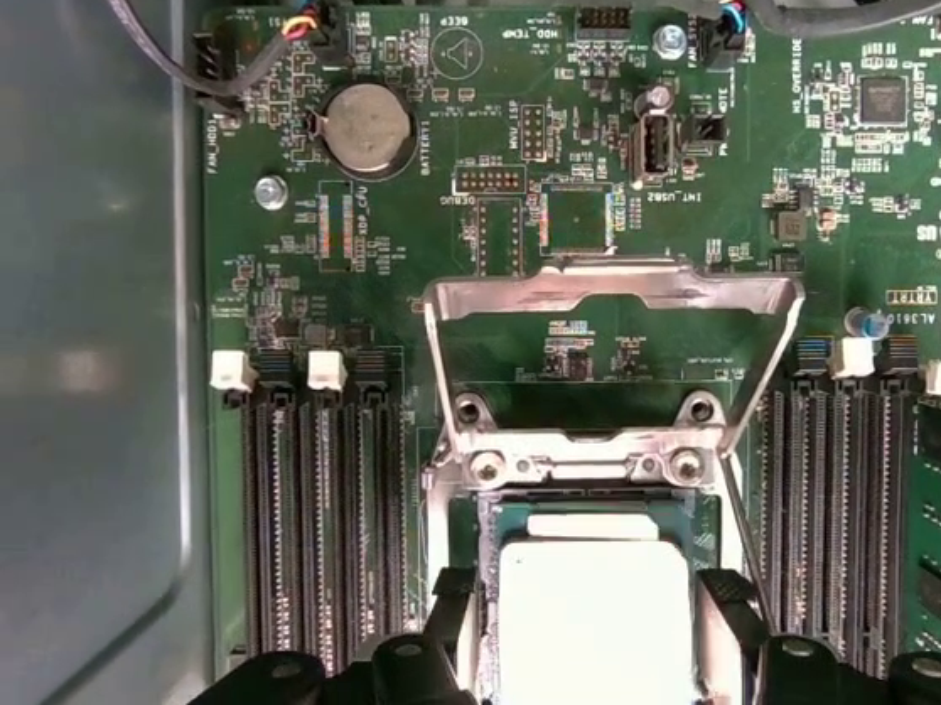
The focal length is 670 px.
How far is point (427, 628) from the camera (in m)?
0.114
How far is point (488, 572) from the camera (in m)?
0.154
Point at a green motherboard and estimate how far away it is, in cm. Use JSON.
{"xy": [894, 166], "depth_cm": 16.0}
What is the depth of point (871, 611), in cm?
16.0
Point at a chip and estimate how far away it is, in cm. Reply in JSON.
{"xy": [882, 93], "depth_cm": 15.9}
